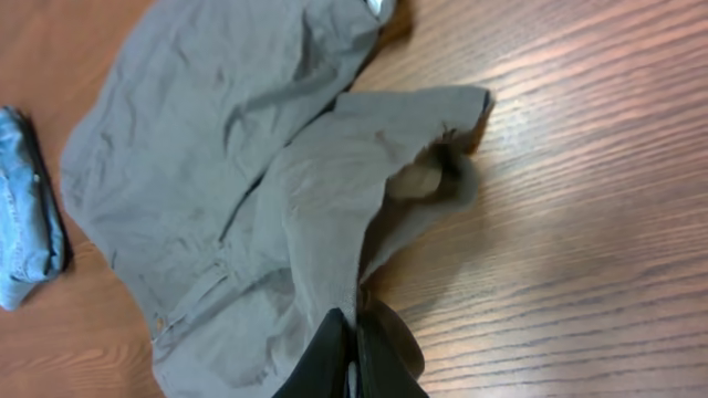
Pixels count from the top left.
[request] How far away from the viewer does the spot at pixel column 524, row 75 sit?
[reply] 253mm
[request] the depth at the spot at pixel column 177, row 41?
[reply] 376mm
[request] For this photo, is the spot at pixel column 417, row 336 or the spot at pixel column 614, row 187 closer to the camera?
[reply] the spot at pixel column 614, row 187
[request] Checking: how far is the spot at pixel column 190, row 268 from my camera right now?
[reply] 405mm
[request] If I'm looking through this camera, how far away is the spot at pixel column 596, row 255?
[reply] 240mm
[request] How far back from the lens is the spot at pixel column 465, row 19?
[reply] 269mm
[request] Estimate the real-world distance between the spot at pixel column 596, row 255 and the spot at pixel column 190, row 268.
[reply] 387mm
